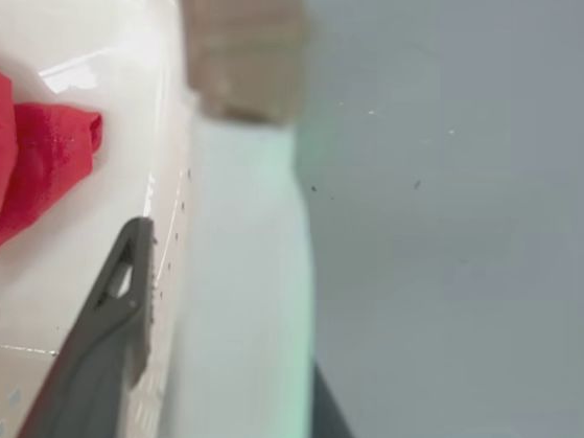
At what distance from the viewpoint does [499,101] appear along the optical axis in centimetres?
20.2

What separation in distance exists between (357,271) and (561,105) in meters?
0.093

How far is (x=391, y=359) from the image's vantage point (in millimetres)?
229

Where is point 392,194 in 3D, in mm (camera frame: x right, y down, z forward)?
(37, -9, 210)

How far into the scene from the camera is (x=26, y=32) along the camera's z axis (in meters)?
0.184

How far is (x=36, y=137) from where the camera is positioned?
0.188 meters

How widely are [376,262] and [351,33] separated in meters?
0.088

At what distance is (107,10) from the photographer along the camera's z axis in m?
0.183

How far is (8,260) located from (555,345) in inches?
9.14

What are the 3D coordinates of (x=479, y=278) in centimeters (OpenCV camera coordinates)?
(7.0, 2.3, 22.1)

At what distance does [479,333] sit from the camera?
228 mm

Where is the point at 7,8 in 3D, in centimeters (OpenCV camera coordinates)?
(-10.8, -8.2, 17.8)

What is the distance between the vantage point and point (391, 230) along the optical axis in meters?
0.214

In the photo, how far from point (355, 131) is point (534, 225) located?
0.076 meters

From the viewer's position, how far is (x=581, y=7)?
0.639ft

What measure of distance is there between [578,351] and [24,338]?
9.25 inches

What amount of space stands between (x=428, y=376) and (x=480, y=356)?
22 mm

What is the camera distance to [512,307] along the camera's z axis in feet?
0.741
